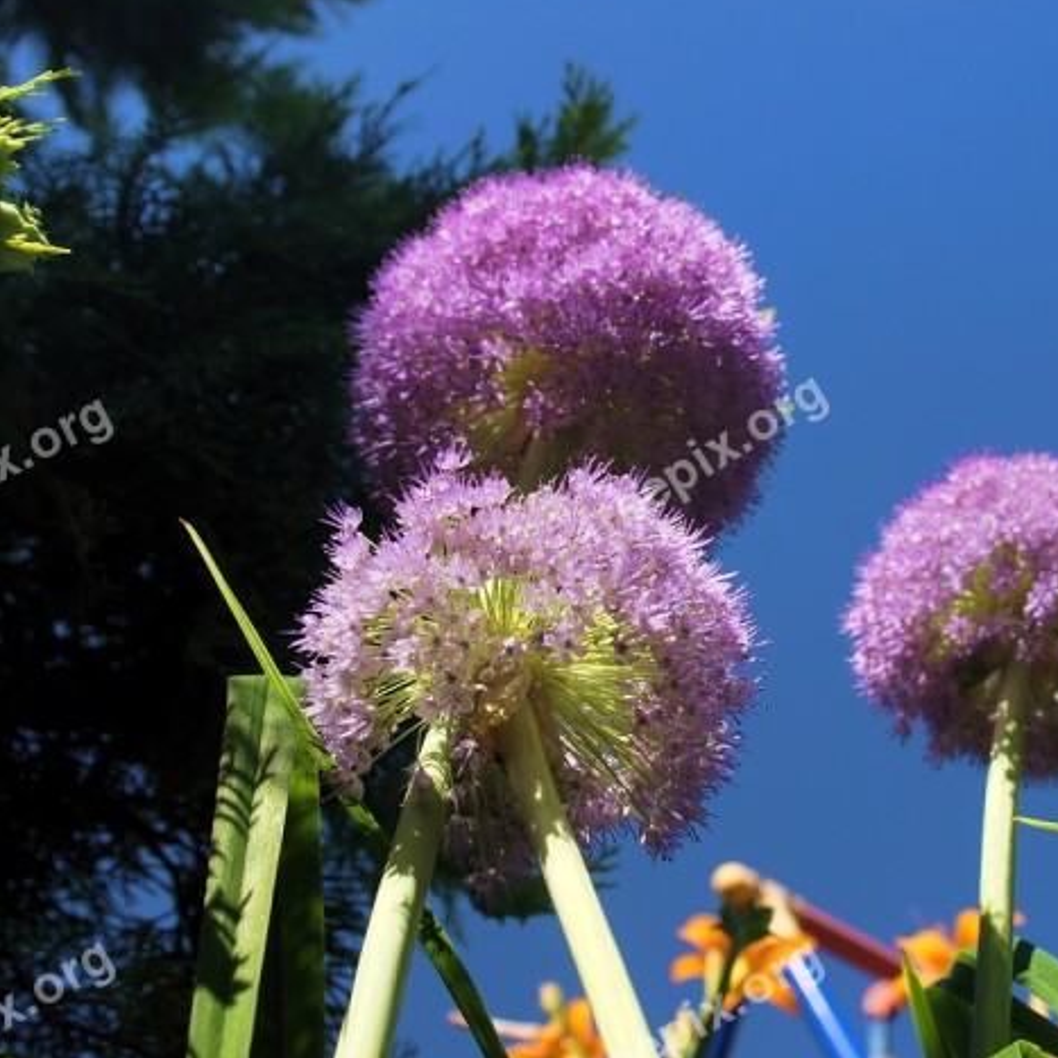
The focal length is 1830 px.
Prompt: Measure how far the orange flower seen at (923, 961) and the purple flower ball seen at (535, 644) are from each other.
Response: 61.4 centimetres

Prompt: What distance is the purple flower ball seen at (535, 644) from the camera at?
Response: 49.6 centimetres

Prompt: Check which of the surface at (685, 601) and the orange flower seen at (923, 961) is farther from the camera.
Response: The orange flower seen at (923, 961)

